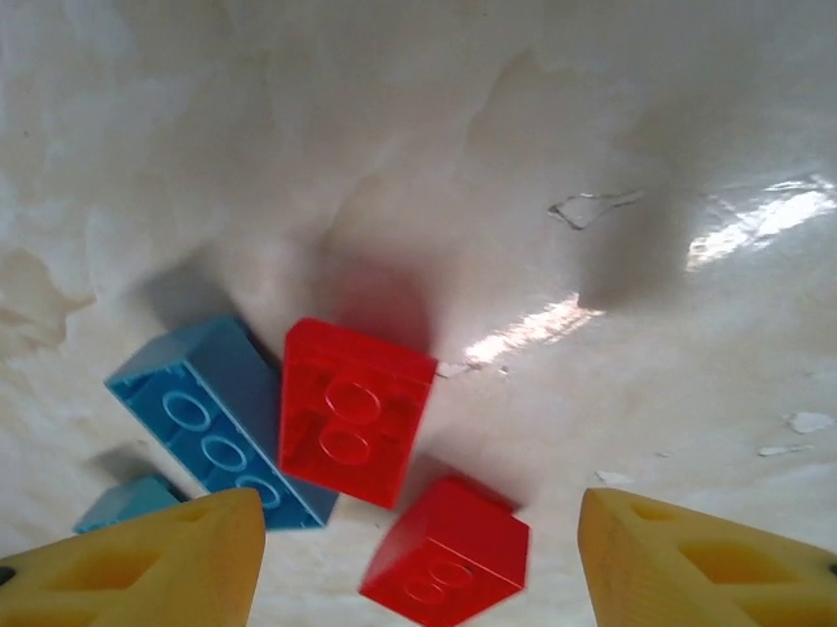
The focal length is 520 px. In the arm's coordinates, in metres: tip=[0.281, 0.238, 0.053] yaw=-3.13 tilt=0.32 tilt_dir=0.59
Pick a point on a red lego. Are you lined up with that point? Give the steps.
Red lego: pixel (356, 391)
Going straight down, the gripper lands at: (468, 360)
Error right in the picture ≈ -0.021 m
Error up in the picture ≈ 0.004 m
Picture right, in the arm's axes = (cos(yaw), sin(yaw)) = (cos(-3.13), sin(-3.13)) = (-1.000, -0.012)
Picture up, in the arm's axes = (-sin(yaw), cos(yaw)) = (0.012, -1.000)
Move = error right · picture right + error up · picture up = -0.021 · (-1.000, -0.012) + 0.004 · (0.012, -1.000) = (0.021, -0.004) m
Goal = tip + move = (0.281, 0.238) + (0.021, -0.004) = (0.302, 0.234) m
Length of the move = √(0.021² + (-0.004)²) = 0.021 m
Lined up (within 0.02 m)? 0.021 ≥ 0.02, so no
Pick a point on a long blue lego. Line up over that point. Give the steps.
Long blue lego: pixel (199, 385)
Going straight down, the gripper lands at: (468, 360)
Error right in the picture ≈ -0.063 m
Error up in the picture ≈ -0.004 m
Picture right, in the arm's axes = (cos(yaw), sin(yaw)) = (cos(-3.13), sin(-3.13)) = (-1.000, -0.012)
Picture up, in the arm's axes = (-sin(yaw), cos(yaw)) = (0.012, -1.000)
Move = error right · picture right + error up · picture up = -0.063 · (-1.000, -0.012) + (-0.004) · (0.012, -1.000) = (0.063, 0.005) m
Goal = tip + move = (0.281, 0.238) + (0.063, 0.005) = (0.344, 0.243) m
Length of the move = √(0.063² + 0.005²) = 0.063 m
Lined up before moving (within 0.02 m)? 0.063 ≥ 0.02, so no
